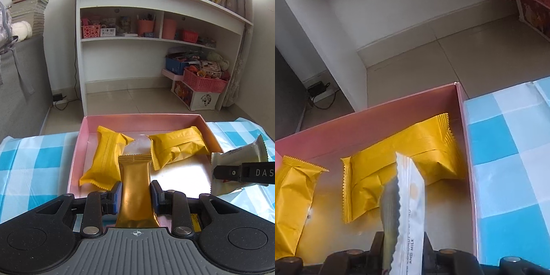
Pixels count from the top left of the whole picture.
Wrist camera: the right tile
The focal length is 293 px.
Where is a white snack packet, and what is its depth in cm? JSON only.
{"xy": [407, 239], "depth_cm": 9.6}
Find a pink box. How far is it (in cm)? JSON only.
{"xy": [364, 119], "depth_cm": 30.8}
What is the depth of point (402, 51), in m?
1.14
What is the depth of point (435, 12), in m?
1.04
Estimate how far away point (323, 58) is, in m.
0.74
